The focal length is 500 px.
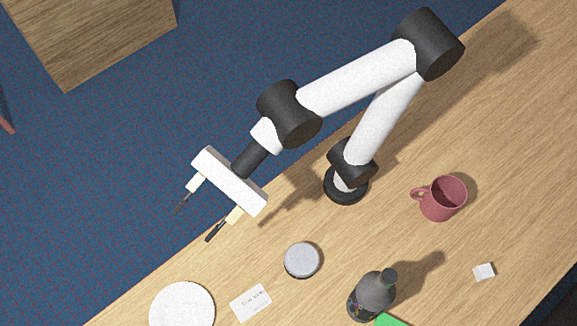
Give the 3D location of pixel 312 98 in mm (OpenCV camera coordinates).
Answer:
(42, -110, 864)

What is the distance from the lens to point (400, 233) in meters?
1.239

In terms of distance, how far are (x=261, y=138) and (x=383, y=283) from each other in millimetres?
337

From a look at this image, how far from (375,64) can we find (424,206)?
512mm

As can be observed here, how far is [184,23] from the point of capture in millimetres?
2588

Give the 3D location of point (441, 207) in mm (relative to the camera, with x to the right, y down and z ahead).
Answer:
(360, 106, 1177)

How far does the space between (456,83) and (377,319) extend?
722 millimetres

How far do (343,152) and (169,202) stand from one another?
121.6 cm

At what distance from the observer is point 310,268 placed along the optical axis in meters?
1.159

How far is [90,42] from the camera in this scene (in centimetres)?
225.8

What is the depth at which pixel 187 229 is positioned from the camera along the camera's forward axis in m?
2.104

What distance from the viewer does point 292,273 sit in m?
1.155

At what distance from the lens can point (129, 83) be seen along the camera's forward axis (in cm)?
241.8

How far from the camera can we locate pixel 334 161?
1.151 meters

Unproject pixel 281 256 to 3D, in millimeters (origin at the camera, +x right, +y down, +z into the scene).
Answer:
(-16, 225, 1205)

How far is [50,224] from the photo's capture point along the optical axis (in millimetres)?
2097

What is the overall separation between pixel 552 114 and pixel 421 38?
784mm
